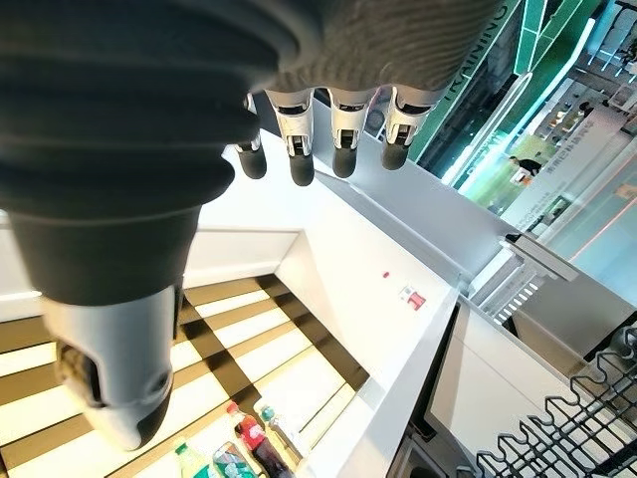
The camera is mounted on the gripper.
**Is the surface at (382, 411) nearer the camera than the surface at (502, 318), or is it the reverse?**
The surface at (382, 411).

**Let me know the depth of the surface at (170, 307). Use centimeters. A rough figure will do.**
7 cm.

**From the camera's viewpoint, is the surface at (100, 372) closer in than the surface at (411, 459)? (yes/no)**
Yes.

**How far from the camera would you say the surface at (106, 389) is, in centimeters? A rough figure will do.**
6 cm.

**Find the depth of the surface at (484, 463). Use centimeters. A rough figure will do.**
40 cm.

